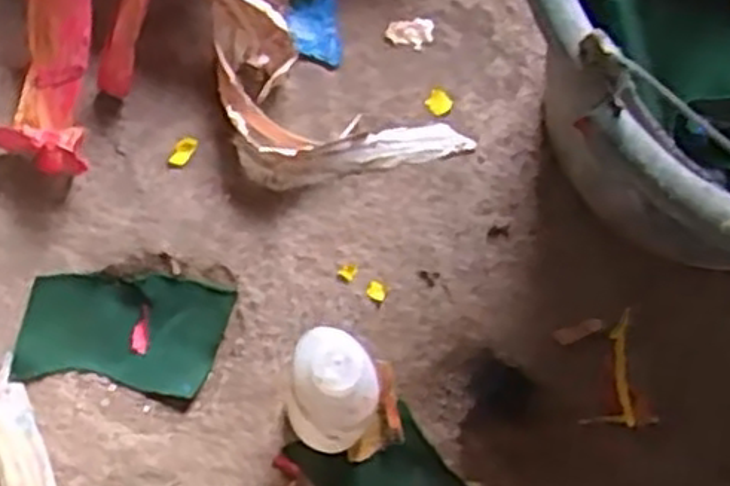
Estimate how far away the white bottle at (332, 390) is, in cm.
38.4
